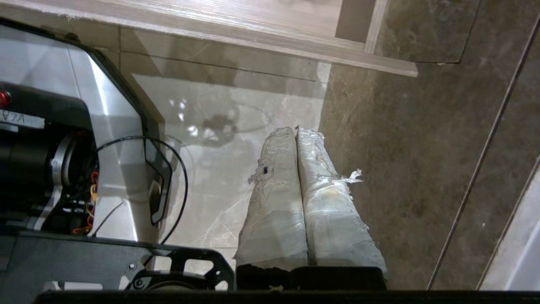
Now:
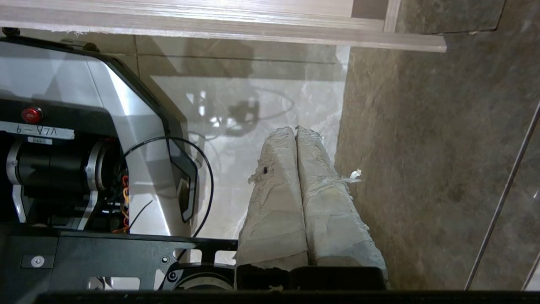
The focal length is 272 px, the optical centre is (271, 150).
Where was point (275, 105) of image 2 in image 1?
[255, 115]
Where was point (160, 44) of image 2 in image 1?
[145, 43]
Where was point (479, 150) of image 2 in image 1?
[441, 169]
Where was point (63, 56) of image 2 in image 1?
[43, 42]
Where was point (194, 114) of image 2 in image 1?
[173, 117]
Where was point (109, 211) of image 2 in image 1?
[72, 209]
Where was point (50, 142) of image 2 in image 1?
[16, 129]
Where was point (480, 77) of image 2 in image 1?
[444, 104]
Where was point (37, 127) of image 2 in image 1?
[3, 112]
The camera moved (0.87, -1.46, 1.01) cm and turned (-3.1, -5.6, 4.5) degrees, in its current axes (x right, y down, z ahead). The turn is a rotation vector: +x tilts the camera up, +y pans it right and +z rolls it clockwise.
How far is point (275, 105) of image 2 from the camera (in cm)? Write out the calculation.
In image 1: (255, 115)
Lens distortion: small
Corrected for the turn = (255, 115) rotated by (3.1, 5.6, -4.5) degrees = (278, 100)
Disparity in y = 100 - 105 = -5 px, too small to triangulate
Depth by eye ~ 77.0 cm
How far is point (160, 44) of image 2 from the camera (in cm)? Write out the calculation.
In image 1: (145, 43)
Lens distortion: small
Corrected for the turn = (145, 43) rotated by (3.1, 5.6, -4.5) degrees = (165, 40)
Disparity in x = 165 - 160 = 5 px, too small to triangulate
Depth by eye ~ 66.6 cm
